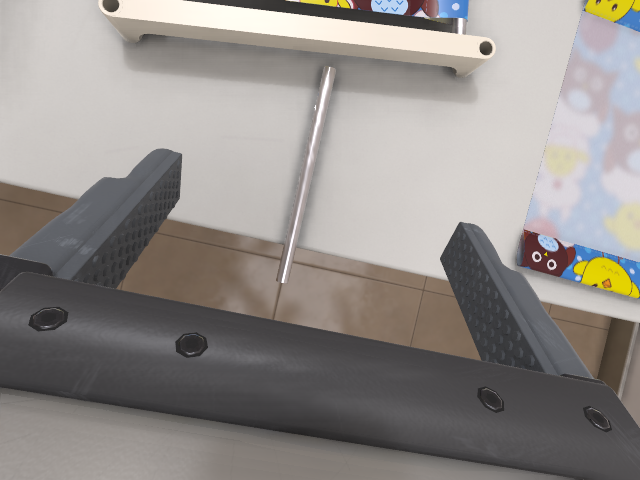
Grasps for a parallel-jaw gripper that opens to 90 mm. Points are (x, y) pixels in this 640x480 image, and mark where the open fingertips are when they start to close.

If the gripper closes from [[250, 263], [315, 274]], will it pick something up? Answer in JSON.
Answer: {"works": false, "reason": "off_balance"}

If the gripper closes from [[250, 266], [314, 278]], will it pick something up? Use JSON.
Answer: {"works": false, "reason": "off_balance"}

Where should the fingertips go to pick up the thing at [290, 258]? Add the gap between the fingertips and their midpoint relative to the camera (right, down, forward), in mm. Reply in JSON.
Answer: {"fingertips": [[283, 171], [325, 181]], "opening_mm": 33, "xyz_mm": [-12, -48, 288]}

